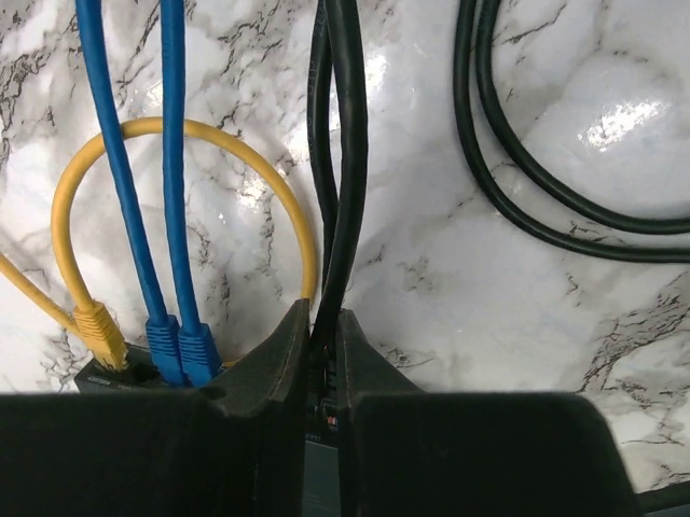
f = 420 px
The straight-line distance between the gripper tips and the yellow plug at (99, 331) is 3.8 inches.
